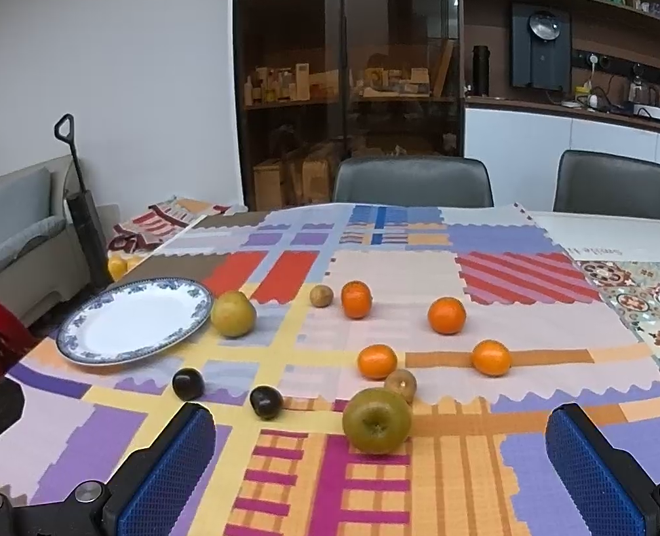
From where this photo was taken, how far away is point [385, 304]?
1. 22 centimetres
2. 101 centimetres
3. 214 centimetres
4. 47 centimetres
4
From where this photo was taken, how far away is point [615, 312]?
1. 40 centimetres
2. 65 centimetres
1
From where this photo was taken, how far away is point [472, 354]?
1. 35 centimetres
2. 58 centimetres
1
From where this photo was taken, how far away is point [589, 63]?
1. 133 centimetres
2. 286 centimetres
3. 615 centimetres
1
From where this photo was taken, how far away is point [277, 157]?
1. 313 centimetres
2. 83 centimetres
3. 161 centimetres
4. 610 centimetres
3
From where this photo was taken, how far away is point [537, 229]?
1. 39 centimetres
2. 22 centimetres
3. 70 centimetres
4. 12 centimetres
3
Determine whether point [187, 54] is located at a distance greater than 70 centimetres from the camera.
1. No
2. Yes
2
